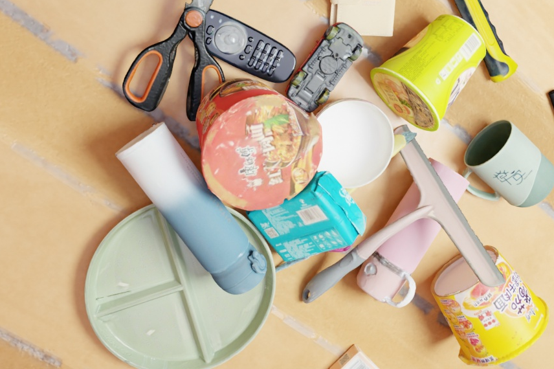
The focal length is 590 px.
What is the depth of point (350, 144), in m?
0.73
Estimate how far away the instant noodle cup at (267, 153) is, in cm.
68.7
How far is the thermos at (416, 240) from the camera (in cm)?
79.4
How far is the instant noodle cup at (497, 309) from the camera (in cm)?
81.7
